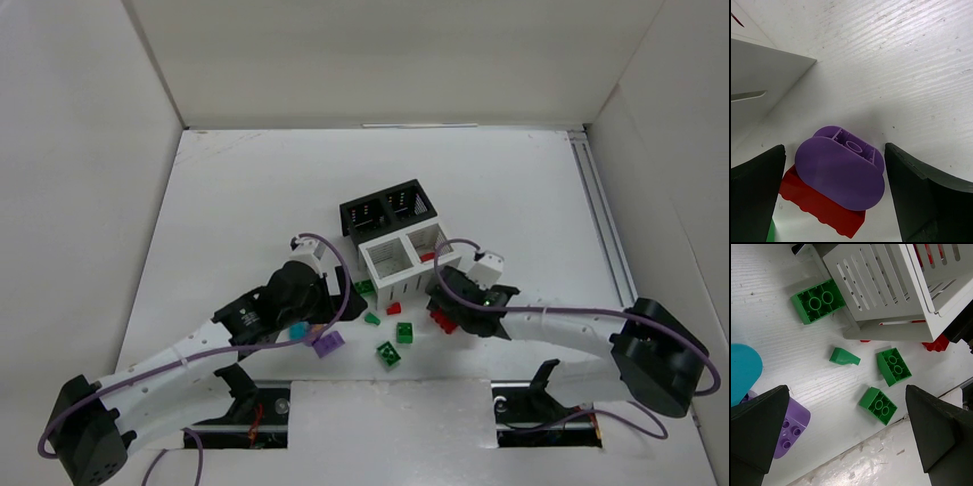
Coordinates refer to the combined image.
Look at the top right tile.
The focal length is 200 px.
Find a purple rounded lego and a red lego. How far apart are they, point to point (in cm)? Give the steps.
Purple rounded lego: at (841, 169), depth ~ 11.9 cm
Red lego: at (821, 204), depth ~ 13.1 cm
Difference across the image ~ 2.9 cm
Depth difference = 13.1 - 11.9 = 1.2 cm
Total distance = sqrt(difference across the image**2 + depth difference**2) = sqrt(2.9**2 + 1.2**2) = 3.1 cm
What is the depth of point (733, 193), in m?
0.078
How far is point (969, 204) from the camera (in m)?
0.050
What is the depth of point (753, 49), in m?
0.076
